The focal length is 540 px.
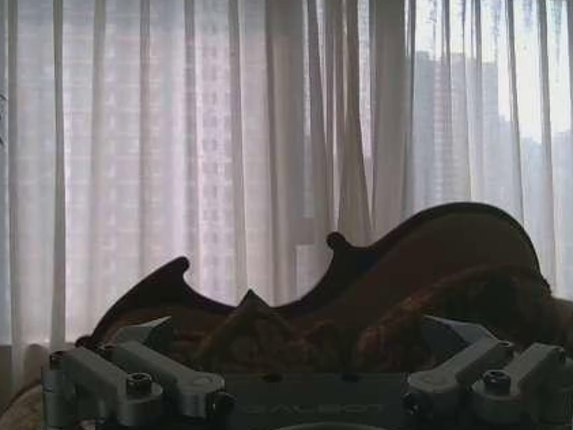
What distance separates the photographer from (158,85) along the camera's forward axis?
7.865 feet

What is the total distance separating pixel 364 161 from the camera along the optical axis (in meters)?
2.581

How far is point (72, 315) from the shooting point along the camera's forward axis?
2.335 m

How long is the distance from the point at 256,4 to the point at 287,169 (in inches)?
30.93

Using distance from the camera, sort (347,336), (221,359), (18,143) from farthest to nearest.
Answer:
(18,143)
(347,336)
(221,359)

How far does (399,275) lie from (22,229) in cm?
160.3

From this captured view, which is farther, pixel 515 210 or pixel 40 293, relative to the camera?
pixel 515 210

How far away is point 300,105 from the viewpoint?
8.271 feet

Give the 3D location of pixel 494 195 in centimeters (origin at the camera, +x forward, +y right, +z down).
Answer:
(271.5, 104.6, -10.2)

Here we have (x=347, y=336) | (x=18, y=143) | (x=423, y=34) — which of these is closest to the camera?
(x=347, y=336)

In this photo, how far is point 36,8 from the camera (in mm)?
2295

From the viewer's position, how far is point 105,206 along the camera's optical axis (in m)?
2.357

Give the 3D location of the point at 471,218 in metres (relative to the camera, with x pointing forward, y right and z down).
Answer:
(2.000, 0.684, 0.010)

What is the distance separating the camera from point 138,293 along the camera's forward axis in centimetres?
179.1

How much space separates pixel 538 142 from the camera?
2.757 meters

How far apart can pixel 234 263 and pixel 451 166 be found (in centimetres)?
117.7

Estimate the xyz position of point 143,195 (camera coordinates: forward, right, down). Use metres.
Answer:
(2.388, -0.643, -0.092)

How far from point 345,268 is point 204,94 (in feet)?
3.507

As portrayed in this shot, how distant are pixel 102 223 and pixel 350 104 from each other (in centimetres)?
127.5

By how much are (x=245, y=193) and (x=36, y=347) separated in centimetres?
114.1

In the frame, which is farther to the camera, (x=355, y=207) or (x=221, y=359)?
(x=355, y=207)

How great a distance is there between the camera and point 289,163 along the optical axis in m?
2.511

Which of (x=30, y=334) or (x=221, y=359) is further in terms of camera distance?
(x=30, y=334)
